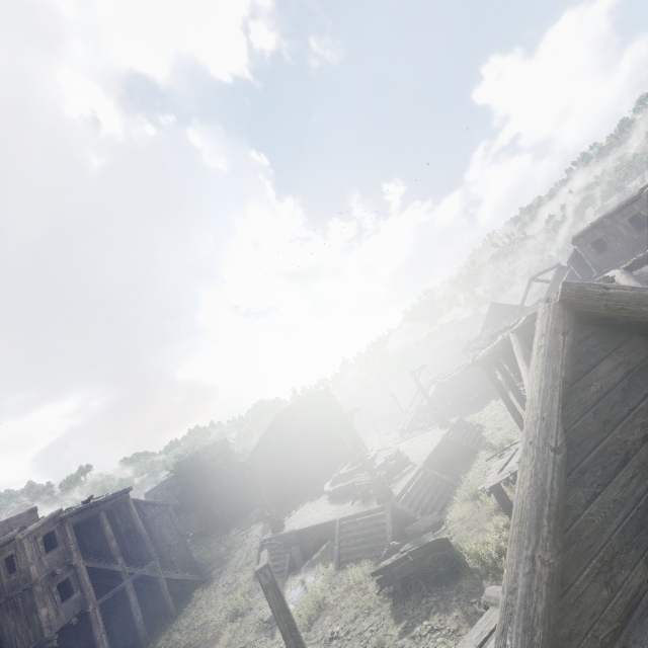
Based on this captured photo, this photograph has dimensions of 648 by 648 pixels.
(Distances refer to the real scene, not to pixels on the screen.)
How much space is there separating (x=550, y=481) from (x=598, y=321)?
2.79 metres

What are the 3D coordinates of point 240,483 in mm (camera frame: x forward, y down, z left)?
(46125, 22702, 11892)

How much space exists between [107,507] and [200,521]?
97.3 ft

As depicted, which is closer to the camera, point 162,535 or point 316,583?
point 316,583

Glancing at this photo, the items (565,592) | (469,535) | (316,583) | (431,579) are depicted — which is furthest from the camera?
(316,583)

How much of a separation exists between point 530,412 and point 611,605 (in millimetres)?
1967

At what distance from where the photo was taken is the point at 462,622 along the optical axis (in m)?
9.09

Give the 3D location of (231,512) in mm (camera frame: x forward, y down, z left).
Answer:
(46531, 27119, 13305)

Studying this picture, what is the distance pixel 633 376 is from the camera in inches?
184

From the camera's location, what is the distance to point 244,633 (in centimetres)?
1484

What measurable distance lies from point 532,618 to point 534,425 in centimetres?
182

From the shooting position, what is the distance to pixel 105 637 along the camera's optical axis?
18703 mm

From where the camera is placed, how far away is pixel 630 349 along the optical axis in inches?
192

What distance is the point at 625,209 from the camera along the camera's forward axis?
19.9m

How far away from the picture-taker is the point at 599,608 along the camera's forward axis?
3.30 meters

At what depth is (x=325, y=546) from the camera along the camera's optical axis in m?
19.7

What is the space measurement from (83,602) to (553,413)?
89.8 feet

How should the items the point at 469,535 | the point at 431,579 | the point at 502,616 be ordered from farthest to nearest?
the point at 469,535 > the point at 431,579 > the point at 502,616

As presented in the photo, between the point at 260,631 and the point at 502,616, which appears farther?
the point at 260,631

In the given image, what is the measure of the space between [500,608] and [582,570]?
1.06 metres

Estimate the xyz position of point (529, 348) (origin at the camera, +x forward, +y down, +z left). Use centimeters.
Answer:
(1535, 118, -971)

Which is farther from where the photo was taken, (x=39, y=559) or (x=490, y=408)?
(x=490, y=408)

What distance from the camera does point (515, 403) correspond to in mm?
25703
